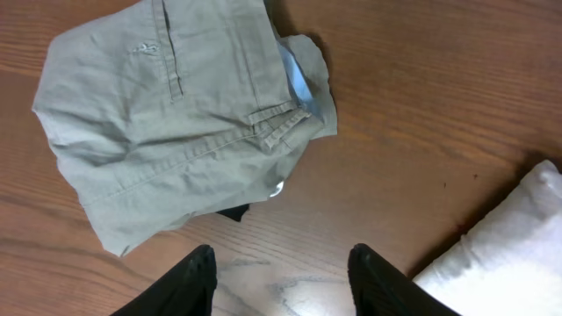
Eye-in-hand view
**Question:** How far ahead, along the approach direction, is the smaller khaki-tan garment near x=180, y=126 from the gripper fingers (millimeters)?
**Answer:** 182 mm

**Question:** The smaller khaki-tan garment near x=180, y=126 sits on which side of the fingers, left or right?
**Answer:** Left

